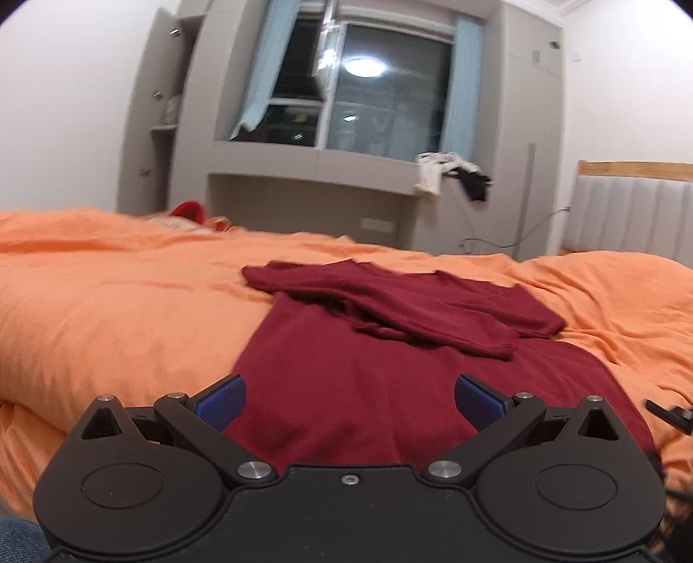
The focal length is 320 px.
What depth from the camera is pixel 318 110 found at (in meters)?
2.347

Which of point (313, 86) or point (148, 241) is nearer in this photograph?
point (148, 241)

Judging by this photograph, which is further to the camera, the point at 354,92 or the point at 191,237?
the point at 354,92

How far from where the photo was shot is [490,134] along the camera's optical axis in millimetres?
1969

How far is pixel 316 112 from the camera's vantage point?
7.743 ft

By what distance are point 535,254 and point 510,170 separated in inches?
24.57

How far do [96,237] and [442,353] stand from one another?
607 millimetres

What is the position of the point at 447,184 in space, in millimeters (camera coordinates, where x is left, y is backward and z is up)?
(-598, -1940, 747)

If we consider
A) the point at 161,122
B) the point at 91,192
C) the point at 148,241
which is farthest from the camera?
the point at 161,122

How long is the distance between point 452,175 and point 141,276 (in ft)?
6.438

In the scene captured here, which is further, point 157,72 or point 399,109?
point 399,109

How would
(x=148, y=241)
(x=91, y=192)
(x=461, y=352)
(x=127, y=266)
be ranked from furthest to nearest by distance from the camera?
(x=91, y=192) > (x=148, y=241) > (x=127, y=266) > (x=461, y=352)

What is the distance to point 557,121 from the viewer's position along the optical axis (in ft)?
5.912

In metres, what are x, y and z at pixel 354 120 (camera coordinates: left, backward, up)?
(-0.010, -2.485, 1.540)

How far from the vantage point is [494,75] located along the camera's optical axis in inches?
72.02

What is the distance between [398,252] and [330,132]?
2.104m

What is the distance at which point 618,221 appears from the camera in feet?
3.718

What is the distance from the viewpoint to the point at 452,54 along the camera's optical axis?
2278mm

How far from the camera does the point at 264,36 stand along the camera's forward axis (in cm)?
186.3

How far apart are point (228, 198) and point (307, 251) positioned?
6.150ft

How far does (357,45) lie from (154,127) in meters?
1.828

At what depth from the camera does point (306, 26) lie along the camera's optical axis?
198.6cm

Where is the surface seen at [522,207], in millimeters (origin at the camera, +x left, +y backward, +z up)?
(-1179, -2004, 658)
